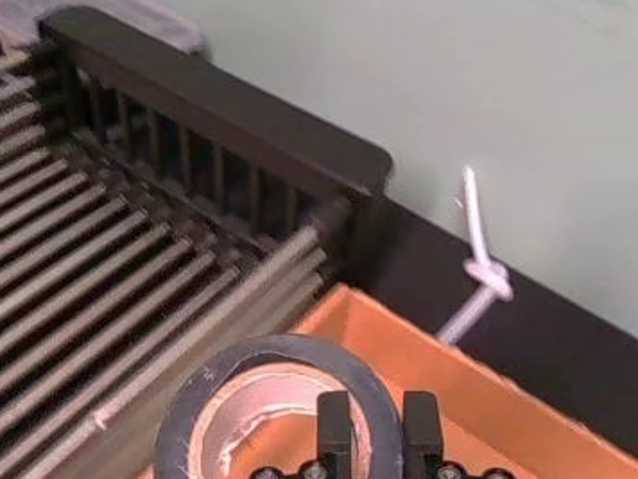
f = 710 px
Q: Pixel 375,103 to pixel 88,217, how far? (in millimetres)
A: 167mm
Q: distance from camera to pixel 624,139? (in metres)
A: 0.309m
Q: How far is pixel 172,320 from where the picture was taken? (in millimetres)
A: 327mm
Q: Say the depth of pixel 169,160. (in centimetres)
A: 38.8cm
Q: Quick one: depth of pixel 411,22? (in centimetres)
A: 35.2cm
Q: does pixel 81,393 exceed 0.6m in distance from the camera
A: no
